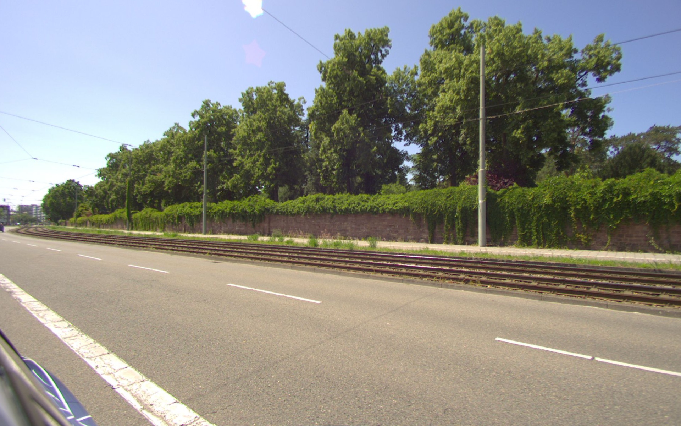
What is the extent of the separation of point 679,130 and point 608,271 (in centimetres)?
6645

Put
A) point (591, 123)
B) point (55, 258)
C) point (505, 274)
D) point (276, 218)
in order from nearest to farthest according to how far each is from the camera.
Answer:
point (505, 274) → point (55, 258) → point (591, 123) → point (276, 218)

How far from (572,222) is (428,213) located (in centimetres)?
707

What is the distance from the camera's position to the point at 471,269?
39.2 ft

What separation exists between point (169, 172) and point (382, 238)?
3751 cm

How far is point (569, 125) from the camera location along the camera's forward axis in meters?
20.1

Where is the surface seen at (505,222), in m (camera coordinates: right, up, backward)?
(8.86, -0.54, -18.39)

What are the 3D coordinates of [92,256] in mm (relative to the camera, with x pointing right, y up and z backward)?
(-10912, -1967, -15891)

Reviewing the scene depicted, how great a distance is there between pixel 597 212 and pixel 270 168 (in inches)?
978

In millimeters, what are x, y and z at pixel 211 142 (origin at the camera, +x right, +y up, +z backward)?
(-14648, 7938, -41751)

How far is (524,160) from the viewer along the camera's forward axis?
19.2 metres

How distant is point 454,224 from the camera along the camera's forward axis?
20108mm

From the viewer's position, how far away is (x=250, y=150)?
37.0 metres

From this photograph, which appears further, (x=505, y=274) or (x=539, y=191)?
(x=539, y=191)

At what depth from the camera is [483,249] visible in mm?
17771

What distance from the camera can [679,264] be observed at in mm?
10751

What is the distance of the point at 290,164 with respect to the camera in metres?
34.2

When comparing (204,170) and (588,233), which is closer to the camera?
(588,233)

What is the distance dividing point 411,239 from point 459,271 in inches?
449

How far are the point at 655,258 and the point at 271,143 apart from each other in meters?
29.2

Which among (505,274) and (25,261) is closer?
(505,274)

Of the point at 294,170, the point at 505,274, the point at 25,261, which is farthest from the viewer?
the point at 294,170

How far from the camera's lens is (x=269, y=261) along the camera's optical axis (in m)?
14.0
